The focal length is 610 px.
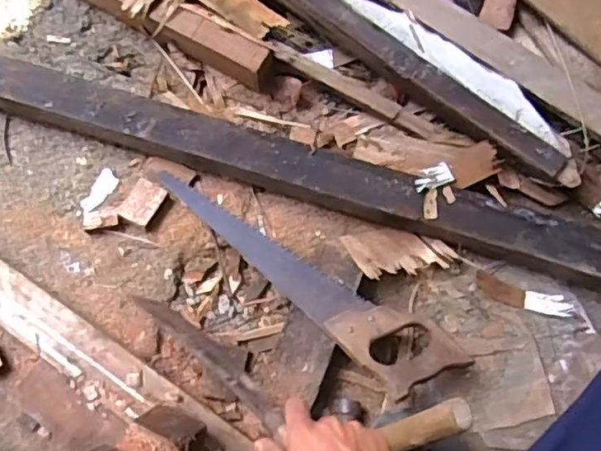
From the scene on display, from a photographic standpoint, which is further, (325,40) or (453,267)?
(325,40)

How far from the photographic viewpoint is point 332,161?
0.733 metres

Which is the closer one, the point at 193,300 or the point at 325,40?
the point at 193,300

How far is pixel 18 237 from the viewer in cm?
77.0

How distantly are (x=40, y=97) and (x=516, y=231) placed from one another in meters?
0.603

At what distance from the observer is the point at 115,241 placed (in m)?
0.768

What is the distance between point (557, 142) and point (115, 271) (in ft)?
1.849

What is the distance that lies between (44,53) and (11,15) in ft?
0.290

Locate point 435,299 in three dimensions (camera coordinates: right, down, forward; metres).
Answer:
(0.165, 0.090, 0.742)

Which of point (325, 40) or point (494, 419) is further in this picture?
point (325, 40)

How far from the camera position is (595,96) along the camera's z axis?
759mm

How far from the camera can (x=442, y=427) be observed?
0.533m

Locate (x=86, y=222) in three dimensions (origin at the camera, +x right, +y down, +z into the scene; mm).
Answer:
(-270, -4, 765)

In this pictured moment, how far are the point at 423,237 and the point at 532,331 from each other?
16.8 cm

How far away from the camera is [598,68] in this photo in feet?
2.563

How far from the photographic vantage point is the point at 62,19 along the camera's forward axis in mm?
886

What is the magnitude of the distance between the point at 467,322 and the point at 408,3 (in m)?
0.425

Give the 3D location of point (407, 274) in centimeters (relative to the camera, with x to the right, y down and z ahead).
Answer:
(12.8, 5.8, 72.8)

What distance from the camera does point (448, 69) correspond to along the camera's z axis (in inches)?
29.48

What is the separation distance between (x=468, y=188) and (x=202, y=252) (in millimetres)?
339

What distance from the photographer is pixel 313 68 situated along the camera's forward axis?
816 millimetres
